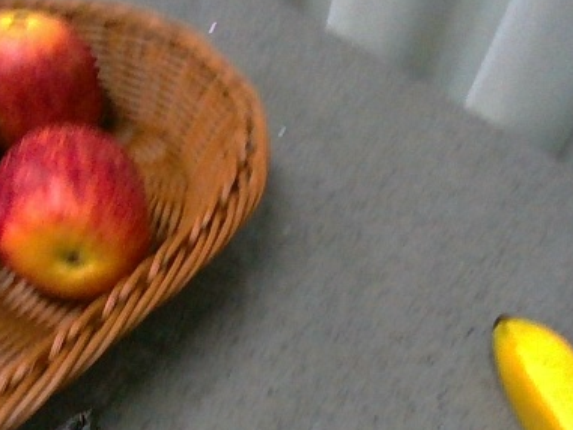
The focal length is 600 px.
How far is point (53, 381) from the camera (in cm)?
19.6
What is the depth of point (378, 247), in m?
0.35
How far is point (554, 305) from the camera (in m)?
0.34
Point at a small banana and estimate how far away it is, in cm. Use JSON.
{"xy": [552, 388], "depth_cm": 26.1}
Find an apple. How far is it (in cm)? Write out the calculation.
Pixel: (68, 218)
Edge pixels: (6, 262), (130, 159)
Apparent size = sqrt((130 - 6)^2 + (262 - 159)^2) = 161 px
Physical size: about 6.6 cm
Depth = focal length * physical size / apparent size = 600 * 6.6 / 161 = 24.6 cm
